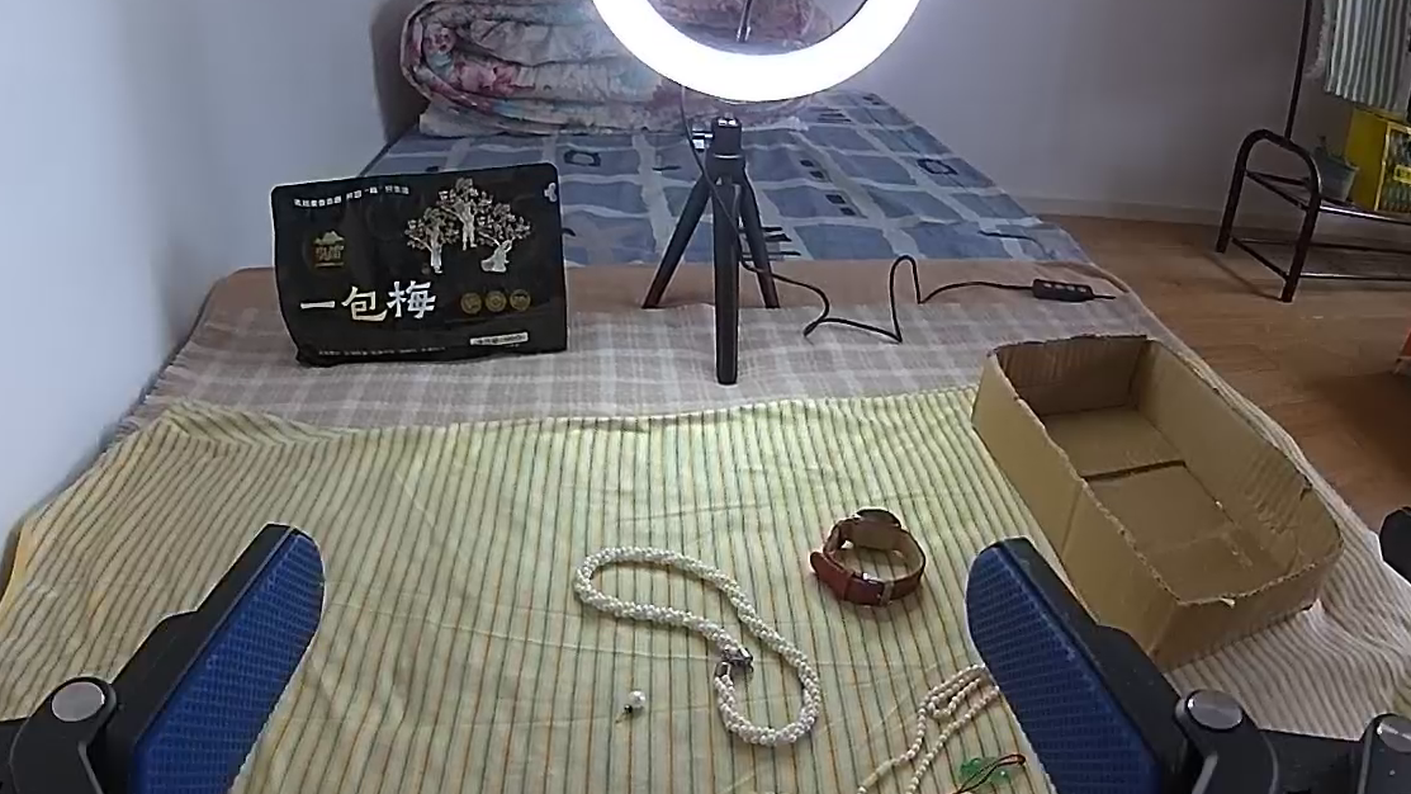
(1) In a vertically flipped version of this photo, is the black bag at <418, 265> on the right or left?
Solution: left
(2) Is this statement false or true: the brown leather watch is smaller than the black bag at <418, 265> in real life?
Solution: true
(3) Going by the picture, should the yellow striped cloth at <406, 532> be shifted left or right to make it less off-centre?
Solution: right
(4) Would the black bag at <418, 265> sit on the right once the photo is rotated through 180 degrees?
Solution: yes
